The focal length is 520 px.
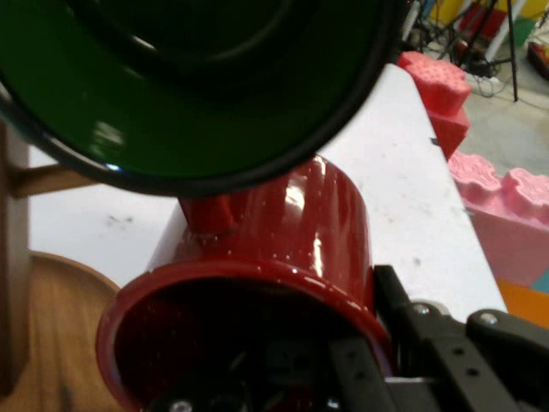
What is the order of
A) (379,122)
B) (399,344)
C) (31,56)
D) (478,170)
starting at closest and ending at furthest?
(31,56), (399,344), (379,122), (478,170)

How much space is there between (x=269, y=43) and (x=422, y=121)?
515 mm

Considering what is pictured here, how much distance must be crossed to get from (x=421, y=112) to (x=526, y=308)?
2.305 ft

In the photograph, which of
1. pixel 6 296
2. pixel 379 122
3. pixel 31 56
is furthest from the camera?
pixel 379 122

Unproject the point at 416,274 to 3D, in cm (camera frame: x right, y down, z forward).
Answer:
(11.2, 5.4, 41.3)

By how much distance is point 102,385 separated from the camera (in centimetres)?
26.2

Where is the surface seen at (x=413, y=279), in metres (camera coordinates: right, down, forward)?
(0.108, 0.057, 0.407)

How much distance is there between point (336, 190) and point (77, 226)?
9.45 inches

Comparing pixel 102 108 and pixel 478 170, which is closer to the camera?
pixel 102 108

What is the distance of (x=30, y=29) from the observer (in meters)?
0.11

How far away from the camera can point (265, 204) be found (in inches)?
5.91

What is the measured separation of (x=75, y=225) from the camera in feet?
1.17

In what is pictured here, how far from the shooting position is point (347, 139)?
1.796 feet

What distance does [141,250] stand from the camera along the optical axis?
0.36 m

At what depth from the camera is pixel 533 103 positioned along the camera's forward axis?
2.40 meters

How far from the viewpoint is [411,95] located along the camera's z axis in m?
0.68

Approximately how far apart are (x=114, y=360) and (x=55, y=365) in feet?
0.45

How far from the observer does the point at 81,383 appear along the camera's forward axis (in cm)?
26.0

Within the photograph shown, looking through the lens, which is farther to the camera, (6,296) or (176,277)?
(6,296)

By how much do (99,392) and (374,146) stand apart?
382 mm

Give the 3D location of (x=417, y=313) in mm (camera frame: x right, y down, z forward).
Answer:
(37, 28, 136)

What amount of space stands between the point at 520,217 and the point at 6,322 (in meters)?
0.97

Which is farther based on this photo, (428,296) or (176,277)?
(428,296)
